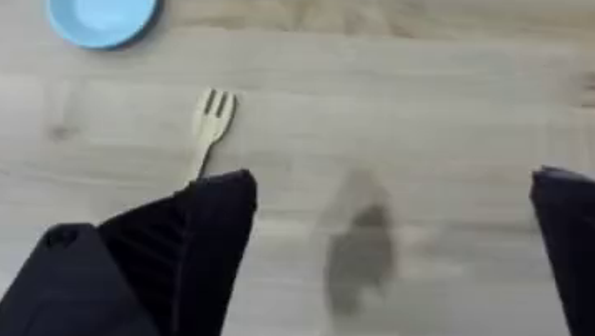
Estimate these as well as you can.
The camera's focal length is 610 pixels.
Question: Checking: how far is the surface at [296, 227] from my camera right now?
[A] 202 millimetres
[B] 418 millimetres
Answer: B

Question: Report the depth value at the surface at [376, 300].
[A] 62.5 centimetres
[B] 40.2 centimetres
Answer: B

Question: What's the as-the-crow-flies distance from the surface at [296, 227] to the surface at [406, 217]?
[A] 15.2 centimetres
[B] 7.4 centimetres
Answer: B

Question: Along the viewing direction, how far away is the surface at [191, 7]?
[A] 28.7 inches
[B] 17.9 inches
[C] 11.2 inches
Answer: B

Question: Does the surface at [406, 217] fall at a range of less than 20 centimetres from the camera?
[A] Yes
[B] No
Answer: B

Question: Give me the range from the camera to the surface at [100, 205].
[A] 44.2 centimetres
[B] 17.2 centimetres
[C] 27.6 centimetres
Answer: A

